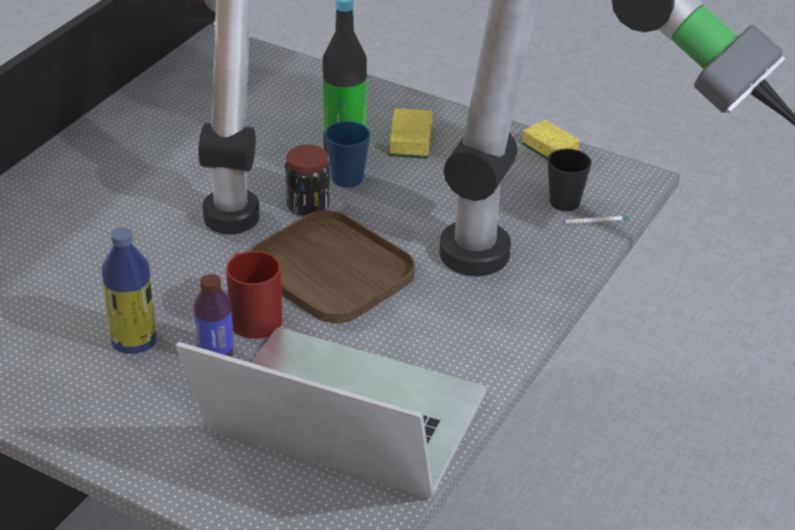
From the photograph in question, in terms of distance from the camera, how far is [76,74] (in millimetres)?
2683

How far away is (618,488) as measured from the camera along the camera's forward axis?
10.668 ft

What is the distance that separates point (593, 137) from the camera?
4.334 meters

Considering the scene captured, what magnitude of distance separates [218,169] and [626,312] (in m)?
1.588

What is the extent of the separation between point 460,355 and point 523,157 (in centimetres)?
54.7

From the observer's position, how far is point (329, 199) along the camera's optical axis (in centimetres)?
251.9

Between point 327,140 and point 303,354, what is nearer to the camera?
point 303,354

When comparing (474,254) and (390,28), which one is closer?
(474,254)

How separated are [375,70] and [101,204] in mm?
2175

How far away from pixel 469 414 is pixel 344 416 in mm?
275

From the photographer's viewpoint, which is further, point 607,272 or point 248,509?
point 607,272

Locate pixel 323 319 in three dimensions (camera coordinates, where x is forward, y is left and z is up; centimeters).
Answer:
(229.8, 11.4, -8.4)

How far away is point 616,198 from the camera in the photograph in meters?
2.572

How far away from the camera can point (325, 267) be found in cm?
240.0

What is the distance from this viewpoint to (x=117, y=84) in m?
2.802

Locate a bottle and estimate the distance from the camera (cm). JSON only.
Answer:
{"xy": [128, 296], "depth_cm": 216.4}

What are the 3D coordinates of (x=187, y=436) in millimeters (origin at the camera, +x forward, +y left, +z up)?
(2100, 296, -242)

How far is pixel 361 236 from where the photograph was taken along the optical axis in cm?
246.7
